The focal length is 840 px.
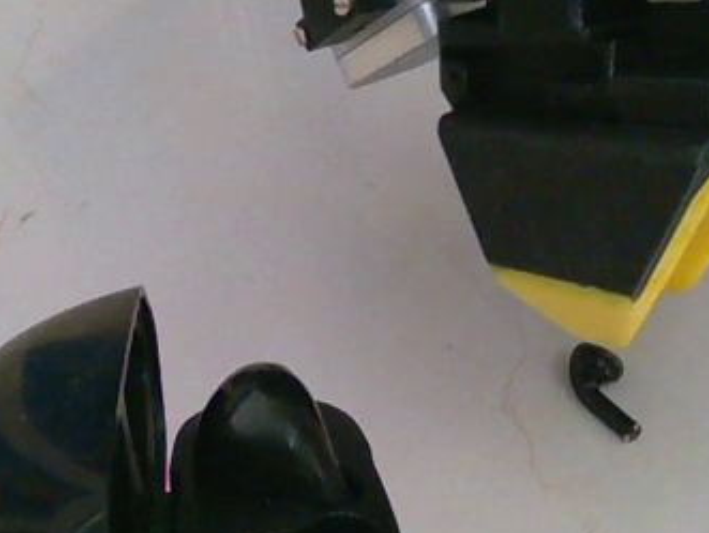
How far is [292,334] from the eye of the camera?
11.21 inches

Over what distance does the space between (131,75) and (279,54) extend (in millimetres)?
74

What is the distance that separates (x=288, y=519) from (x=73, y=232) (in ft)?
0.93

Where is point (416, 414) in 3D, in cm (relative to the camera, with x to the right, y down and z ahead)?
(1.9, 4.5, 25.7)

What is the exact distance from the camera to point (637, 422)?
0.817ft

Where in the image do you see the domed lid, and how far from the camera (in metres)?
[41, 495], 0.057 metres

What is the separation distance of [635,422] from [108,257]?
19.7cm

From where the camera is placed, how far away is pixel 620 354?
0.27 meters

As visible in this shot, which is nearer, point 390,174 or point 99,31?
point 390,174

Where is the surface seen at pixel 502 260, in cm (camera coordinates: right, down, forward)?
(3.4, -0.1, 19.9)

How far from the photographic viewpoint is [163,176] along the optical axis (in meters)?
0.35

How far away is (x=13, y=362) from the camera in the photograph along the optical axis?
68 mm

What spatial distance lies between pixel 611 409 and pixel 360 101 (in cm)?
19.0

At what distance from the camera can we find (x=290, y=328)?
0.940 feet

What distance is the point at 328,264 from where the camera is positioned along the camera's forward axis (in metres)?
0.31

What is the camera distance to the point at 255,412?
0.253ft

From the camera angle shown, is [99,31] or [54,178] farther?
[99,31]

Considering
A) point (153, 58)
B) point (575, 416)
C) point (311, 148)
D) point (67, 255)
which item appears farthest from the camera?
point (153, 58)
